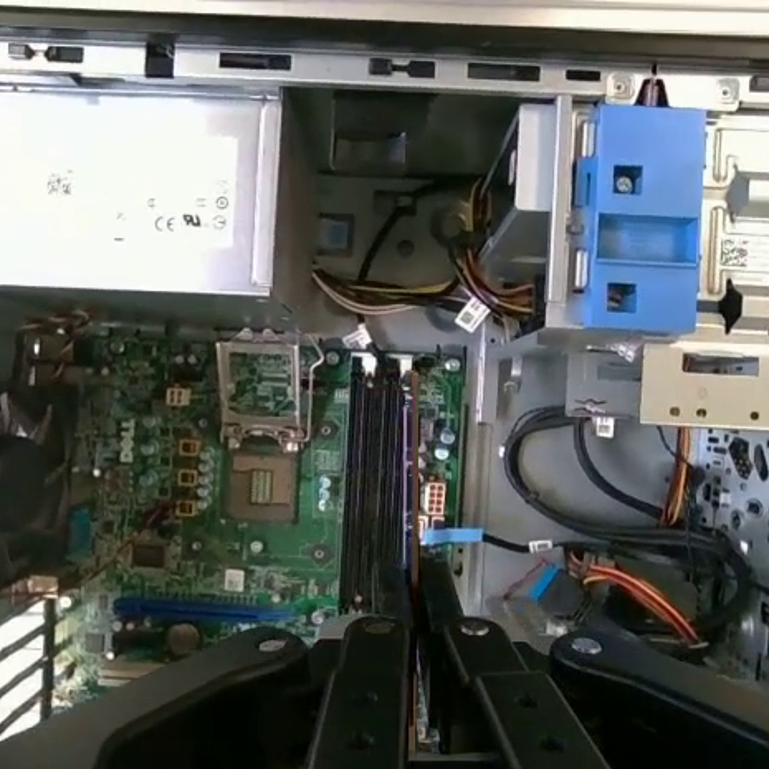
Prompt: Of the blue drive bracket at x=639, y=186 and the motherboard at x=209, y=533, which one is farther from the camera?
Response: The motherboard.

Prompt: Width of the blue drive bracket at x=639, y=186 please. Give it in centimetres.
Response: ~4.3 cm.

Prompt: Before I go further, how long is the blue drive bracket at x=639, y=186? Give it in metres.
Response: ~0.082 m.

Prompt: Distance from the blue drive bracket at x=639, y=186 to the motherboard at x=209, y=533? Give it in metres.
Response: ~0.297 m.

